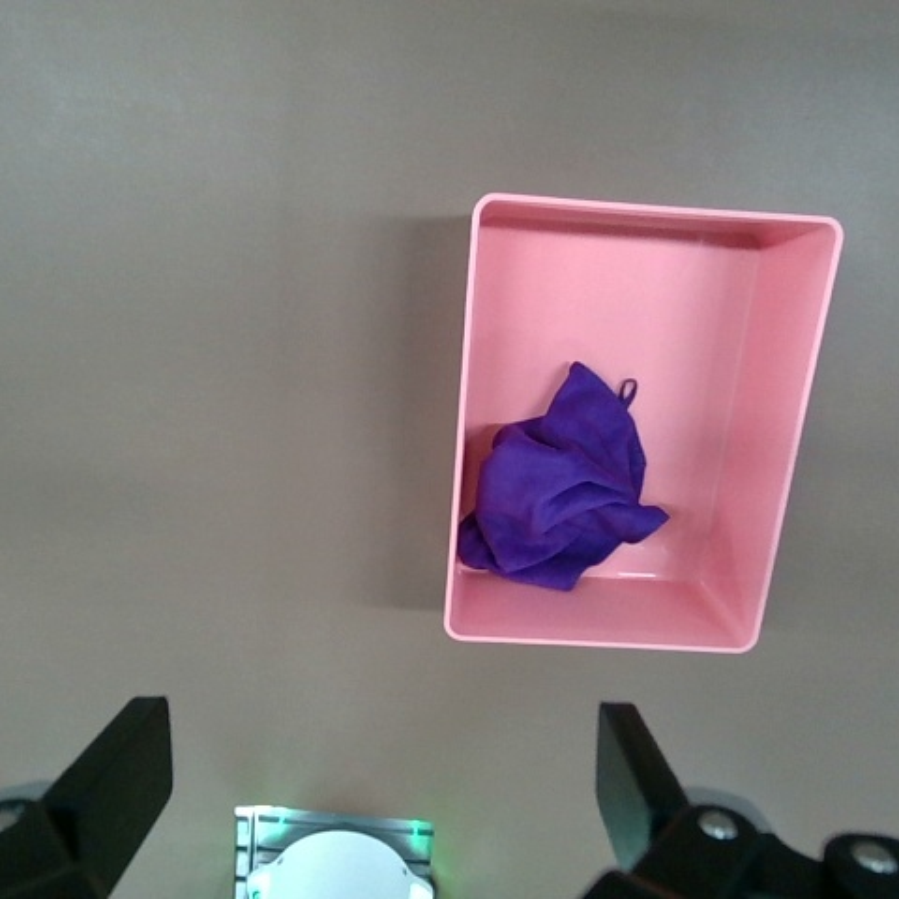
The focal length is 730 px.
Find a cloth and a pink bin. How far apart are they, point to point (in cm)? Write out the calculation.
Cloth: pixel (560, 472), depth ≈ 55.4 cm
Pink bin: pixel (699, 304), depth ≈ 57.8 cm
Gap in the image plane ≈ 17.7 cm
Depth gap = 57.8 − 55.4 = 2.4 cm
Straight-line distance = √(gap in the image plane² + depth gap²) = √(17.7² + 2.4²) = 17.9 cm
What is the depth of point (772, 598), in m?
0.650
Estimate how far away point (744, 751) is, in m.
0.696
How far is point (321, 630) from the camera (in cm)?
65.8
